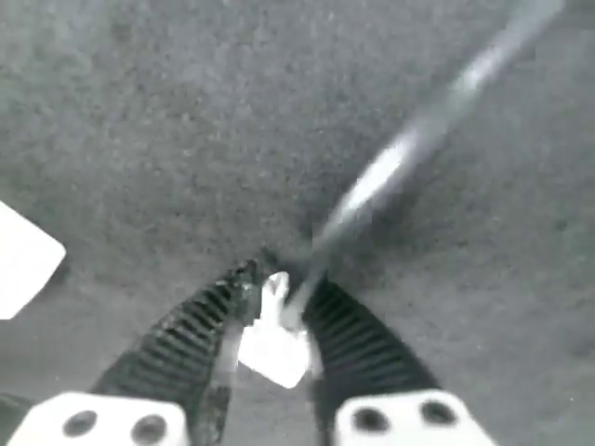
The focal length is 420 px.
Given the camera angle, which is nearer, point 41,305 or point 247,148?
point 247,148

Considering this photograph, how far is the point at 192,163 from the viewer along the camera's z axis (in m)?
0.124

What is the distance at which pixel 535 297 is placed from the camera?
5.77 inches

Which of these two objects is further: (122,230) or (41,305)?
(41,305)

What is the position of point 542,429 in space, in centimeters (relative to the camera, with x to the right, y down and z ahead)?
(12.3, 10.5, 20.7)

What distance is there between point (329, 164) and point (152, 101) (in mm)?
51

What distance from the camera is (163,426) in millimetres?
76

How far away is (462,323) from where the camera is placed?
0.160 m

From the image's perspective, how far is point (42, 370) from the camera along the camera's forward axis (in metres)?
0.220

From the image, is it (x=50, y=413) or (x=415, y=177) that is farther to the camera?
(x=415, y=177)

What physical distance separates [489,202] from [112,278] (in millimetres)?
135

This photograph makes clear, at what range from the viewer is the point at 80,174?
0.131 meters

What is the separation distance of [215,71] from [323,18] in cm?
2.9

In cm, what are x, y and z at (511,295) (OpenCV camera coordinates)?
(7.6, 2.7, 14.7)

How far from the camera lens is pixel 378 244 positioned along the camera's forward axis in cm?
13.8

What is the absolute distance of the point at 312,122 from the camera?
11.1cm

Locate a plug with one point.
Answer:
(275, 346)

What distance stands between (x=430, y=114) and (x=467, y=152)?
0.016m
